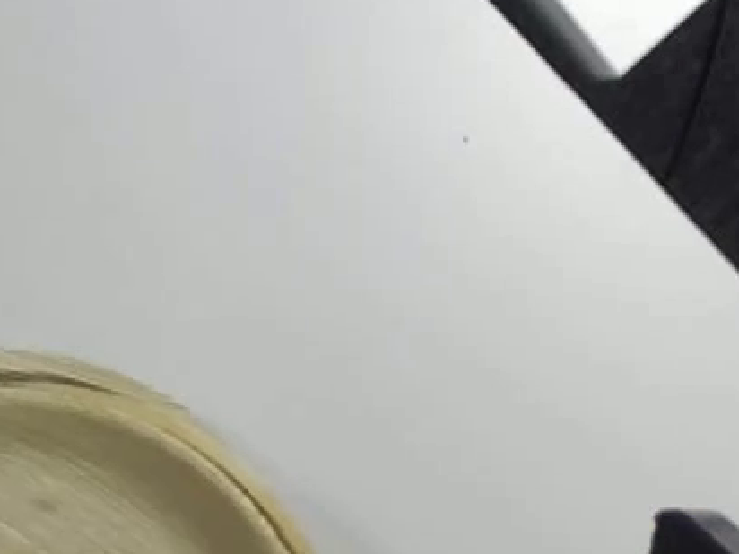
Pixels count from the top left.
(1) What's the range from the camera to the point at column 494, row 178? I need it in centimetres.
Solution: 49.8
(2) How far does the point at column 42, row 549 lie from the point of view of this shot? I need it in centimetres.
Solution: 43.3
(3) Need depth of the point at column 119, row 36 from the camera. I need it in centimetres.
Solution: 45.3
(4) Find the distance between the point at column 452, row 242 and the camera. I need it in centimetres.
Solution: 49.6
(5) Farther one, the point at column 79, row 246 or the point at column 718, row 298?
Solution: point at column 718, row 298
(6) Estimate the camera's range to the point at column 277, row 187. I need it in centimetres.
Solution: 47.5
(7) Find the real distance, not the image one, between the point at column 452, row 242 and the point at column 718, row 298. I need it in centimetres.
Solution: 10.8
